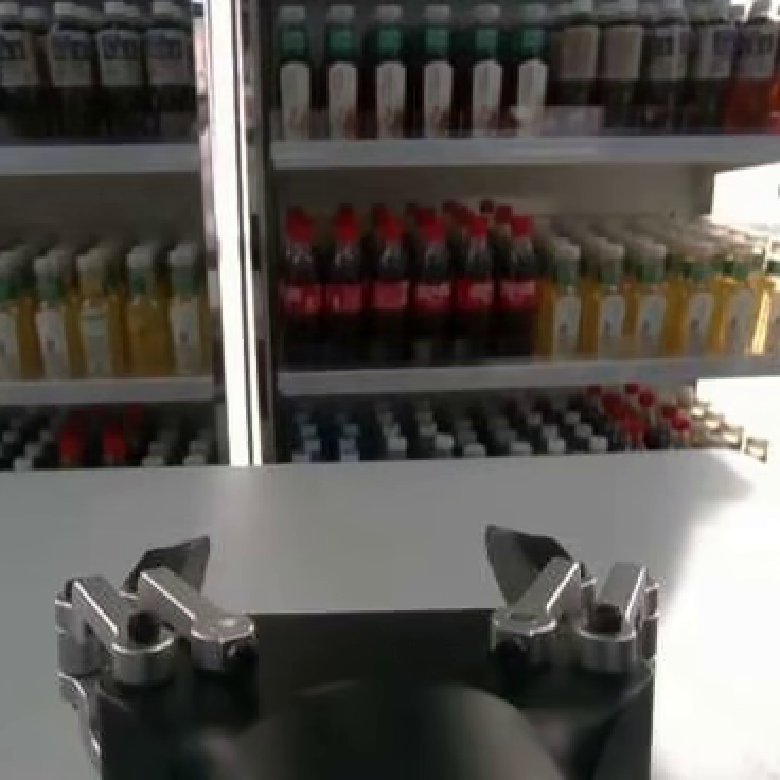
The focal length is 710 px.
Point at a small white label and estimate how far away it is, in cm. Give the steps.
Pixel: (342, 77)
Endpoints: (342, 64), (342, 136)
Size in the image = 136 - 64 = 72 px
True size: about 10.4 cm
Distance from the camera = focal length * true size / size in the image = 710 * 10.4 / 72 = 102.6 cm
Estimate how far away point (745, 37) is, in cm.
107.4
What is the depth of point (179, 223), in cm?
142.5
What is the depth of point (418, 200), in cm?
142.6
